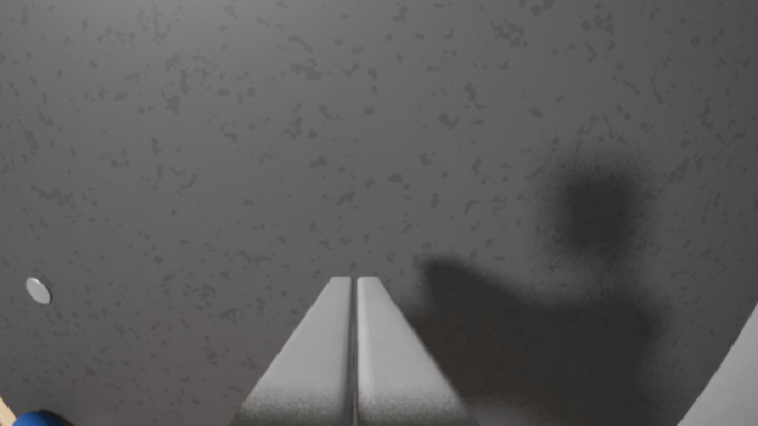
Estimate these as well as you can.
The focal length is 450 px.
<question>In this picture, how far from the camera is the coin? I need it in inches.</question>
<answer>8.5</answer>
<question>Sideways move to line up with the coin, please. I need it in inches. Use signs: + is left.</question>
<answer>+7.7</answer>
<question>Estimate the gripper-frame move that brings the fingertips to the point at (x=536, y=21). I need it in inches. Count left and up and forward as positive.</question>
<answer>[-2.8, +3.3, +2.4]</answer>
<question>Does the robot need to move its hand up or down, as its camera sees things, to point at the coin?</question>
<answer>down</answer>
